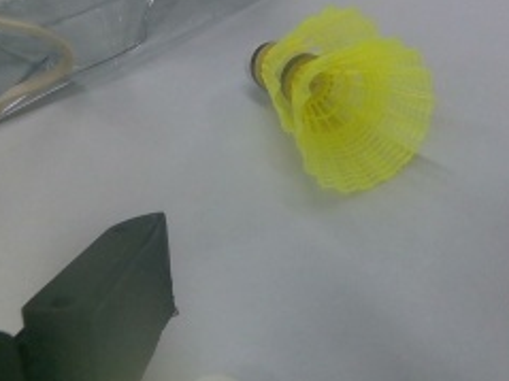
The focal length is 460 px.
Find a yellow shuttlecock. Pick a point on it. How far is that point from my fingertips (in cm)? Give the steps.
Where the fingertips would meet: pixel (338, 243), depth: about 11.2 cm
Yellow shuttlecock: pixel (343, 79), depth: about 22.3 cm
Ahead = object depth - fingertip depth = 22.3 - 11.2 = 11.1 cm
Right of the fingertips: about 1.2 cm
Down from the fingertips: about -7.1 cm
Distance = sqrt(ahead^2 + right^2 + down^2) = sqrt(11.1^2 + 1.2^2 + (-7.1)^2) = 13.2 cm
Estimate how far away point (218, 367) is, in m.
0.161
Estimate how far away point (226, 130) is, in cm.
24.7
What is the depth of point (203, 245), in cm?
19.8
